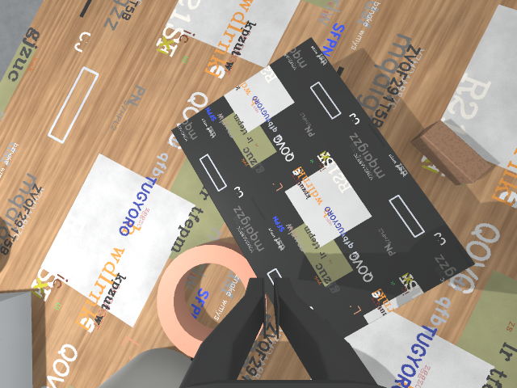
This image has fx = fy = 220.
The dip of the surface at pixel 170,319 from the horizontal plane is 0°.
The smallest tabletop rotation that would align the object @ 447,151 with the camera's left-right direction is 48°.
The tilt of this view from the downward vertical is 8°.
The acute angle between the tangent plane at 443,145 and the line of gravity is 90°.
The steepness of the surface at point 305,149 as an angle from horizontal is 0°.
